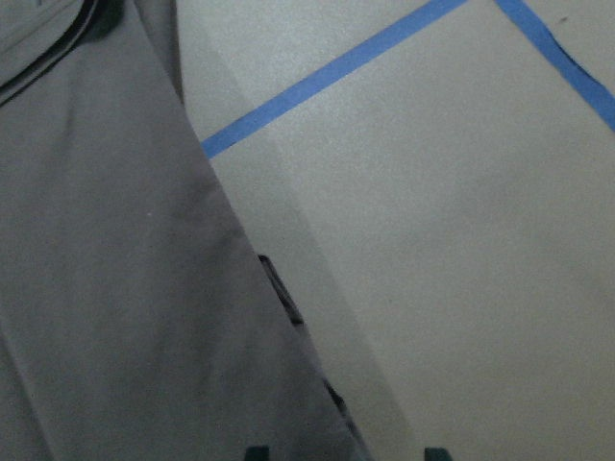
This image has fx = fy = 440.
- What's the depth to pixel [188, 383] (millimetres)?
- Around 180 millimetres.
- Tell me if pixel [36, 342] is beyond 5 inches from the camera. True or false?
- true
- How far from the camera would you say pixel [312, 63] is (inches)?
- It's 8.2 inches away.
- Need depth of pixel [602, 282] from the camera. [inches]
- It's 6.5 inches away.
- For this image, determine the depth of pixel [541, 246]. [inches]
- The depth is 6.7 inches.
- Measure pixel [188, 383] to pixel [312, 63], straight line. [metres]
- 0.152 metres or so.
